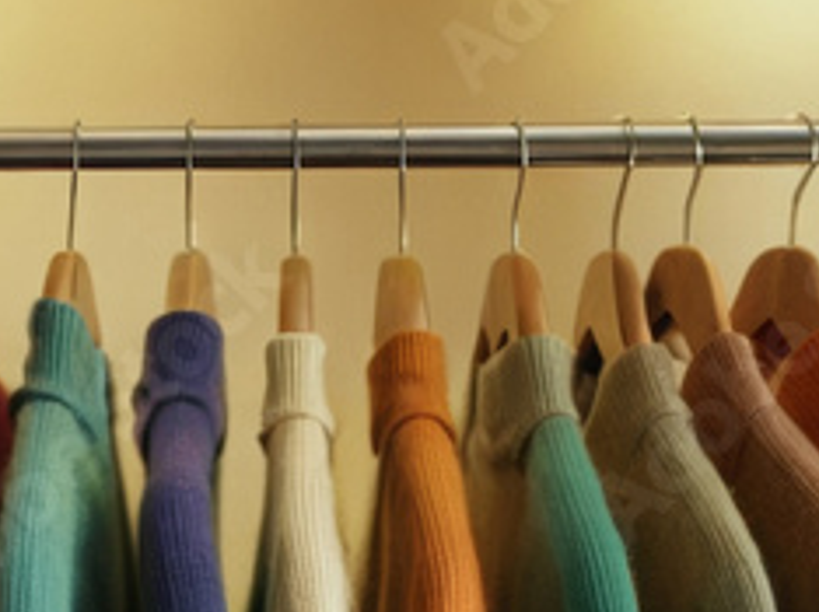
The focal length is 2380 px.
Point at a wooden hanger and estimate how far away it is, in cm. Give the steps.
Location: (785, 285)
Endpoints: (771, 365), (813, 124)
Size in pixels = sqrt((813 - 771)^2 + (365 - 124)^2) = 245 px
True size ≈ 16.4 cm
Distance from the camera = focal length * true size / size in pixels = 2380 * 16.4 / 245 = 159.3 cm
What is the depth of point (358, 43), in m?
2.150
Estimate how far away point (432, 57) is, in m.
2.145
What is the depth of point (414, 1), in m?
2.145
